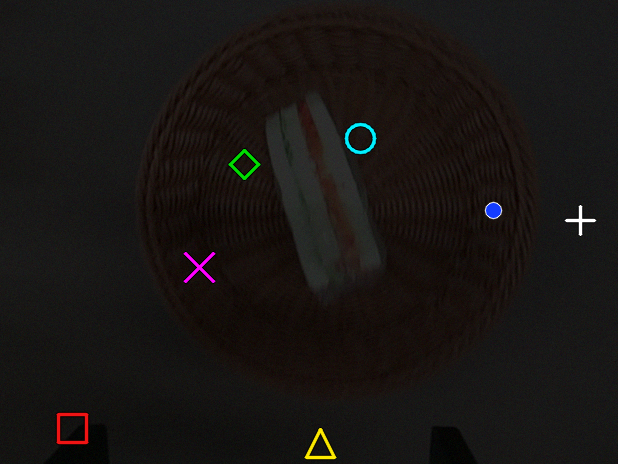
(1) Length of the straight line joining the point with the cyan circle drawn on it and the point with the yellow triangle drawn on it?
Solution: 28.1 centimetres.
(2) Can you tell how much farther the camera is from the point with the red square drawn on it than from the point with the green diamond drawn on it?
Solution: 6.8 centimetres.
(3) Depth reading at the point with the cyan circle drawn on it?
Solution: 42.9 centimetres.
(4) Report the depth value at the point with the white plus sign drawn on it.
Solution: 45.0 centimetres.
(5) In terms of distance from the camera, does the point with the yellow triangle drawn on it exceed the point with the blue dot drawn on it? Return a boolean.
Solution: True
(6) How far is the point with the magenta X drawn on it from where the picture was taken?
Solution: 44.5 centimetres.
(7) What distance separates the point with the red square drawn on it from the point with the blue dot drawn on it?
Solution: 42.4 centimetres.
